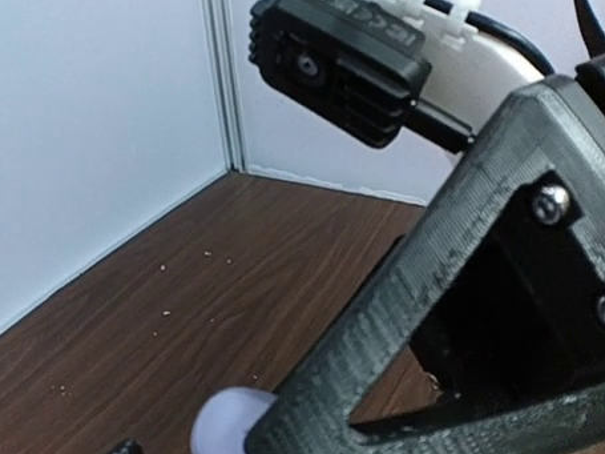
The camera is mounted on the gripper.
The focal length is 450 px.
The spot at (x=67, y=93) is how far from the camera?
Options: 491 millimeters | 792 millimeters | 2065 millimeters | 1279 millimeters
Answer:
491 millimeters
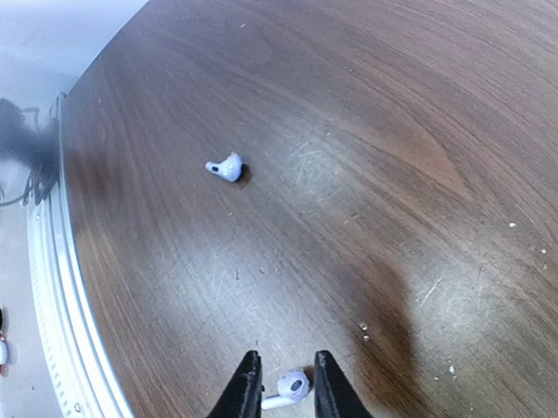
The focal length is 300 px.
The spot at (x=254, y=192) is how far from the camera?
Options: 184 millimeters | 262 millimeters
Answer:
184 millimeters
